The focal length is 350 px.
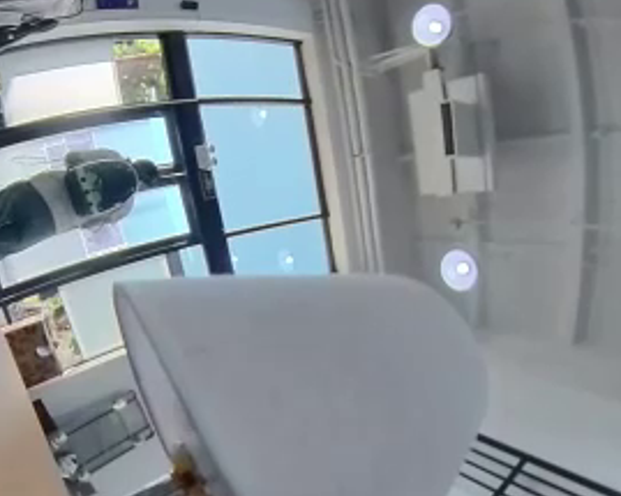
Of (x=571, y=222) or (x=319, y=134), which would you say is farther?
(x=319, y=134)

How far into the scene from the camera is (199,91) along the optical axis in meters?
4.066

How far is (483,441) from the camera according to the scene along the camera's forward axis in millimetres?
2677

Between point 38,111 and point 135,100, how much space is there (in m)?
0.981

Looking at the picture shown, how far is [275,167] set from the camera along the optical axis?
185.86 inches

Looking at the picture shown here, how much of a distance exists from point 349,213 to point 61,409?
4247mm

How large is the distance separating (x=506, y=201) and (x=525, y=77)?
5.251 ft

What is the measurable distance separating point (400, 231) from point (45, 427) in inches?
197.36

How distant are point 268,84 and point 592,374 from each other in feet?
17.720

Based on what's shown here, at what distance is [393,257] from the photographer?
509.5cm

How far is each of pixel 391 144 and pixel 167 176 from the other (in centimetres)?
302.5

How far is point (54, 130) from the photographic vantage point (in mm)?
3096

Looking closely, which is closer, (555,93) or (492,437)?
(492,437)

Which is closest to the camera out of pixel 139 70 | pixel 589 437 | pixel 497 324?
pixel 589 437

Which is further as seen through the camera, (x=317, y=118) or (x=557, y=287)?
(x=317, y=118)

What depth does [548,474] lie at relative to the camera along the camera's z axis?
6.976ft

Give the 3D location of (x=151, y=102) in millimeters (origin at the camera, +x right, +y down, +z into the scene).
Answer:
(-1660, -1638, 3688)

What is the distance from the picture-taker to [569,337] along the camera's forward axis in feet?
12.478

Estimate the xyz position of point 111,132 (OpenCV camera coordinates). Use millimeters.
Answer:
(-2004, -1297, 3474)

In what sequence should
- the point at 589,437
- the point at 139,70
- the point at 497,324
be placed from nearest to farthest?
the point at 589,437 → the point at 139,70 → the point at 497,324

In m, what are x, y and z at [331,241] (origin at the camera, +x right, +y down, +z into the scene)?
(0.305, -0.109, 5.269)

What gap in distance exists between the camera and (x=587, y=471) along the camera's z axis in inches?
82.42

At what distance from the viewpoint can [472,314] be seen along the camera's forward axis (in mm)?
4938
